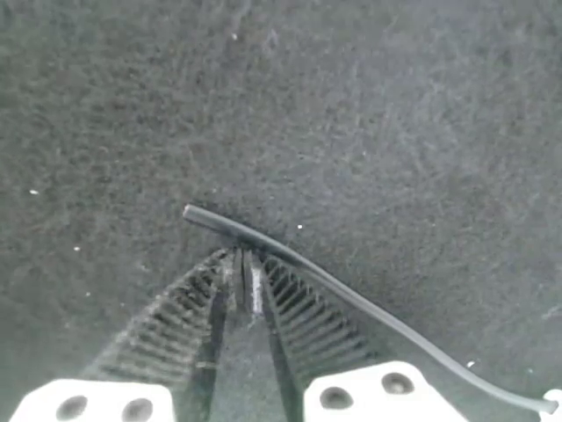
depth at the point at (178, 51)	10 centimeters
the point at (538, 113) depth value	11 centimeters
the point at (113, 76) depth	10 centimeters
distance from camera to the point at (543, 69)	11 centimeters
the point at (342, 329) depth (from camera)	9 centimeters
the point at (320, 53) camera distance	10 centimeters
camera-to-point at (357, 275) distance	12 centimeters
spatial distance the point at (113, 76) to the point at (178, 51)	2 centimeters
